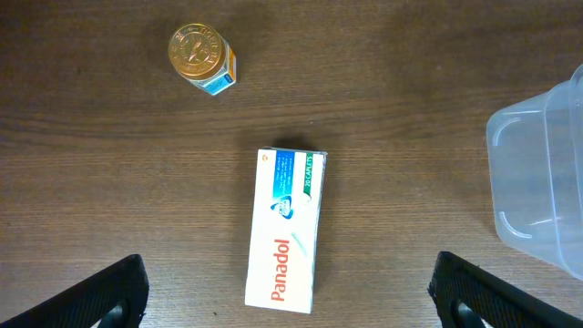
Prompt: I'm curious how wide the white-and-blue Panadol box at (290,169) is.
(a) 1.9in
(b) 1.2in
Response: a

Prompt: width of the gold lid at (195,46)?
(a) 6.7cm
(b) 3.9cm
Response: b

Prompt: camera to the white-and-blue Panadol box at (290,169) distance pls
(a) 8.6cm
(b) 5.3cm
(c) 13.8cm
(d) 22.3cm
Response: d

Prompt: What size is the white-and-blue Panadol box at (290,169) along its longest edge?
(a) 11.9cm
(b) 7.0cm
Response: a

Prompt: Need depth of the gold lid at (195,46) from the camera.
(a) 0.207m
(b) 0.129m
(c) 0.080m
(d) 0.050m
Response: a

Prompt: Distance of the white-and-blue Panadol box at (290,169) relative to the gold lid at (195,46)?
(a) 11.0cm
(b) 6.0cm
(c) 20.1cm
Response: a

